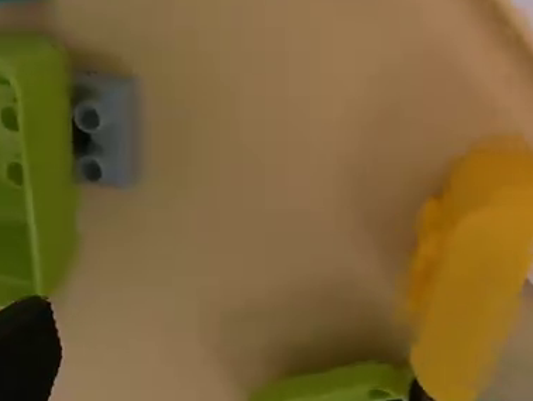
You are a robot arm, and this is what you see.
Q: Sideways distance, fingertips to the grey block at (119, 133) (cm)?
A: 6.1 centimetres to the left
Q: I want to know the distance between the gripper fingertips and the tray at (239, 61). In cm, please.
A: approximately 8.3 centimetres
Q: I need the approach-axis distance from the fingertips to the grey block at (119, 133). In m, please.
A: approximately 0.075 metres
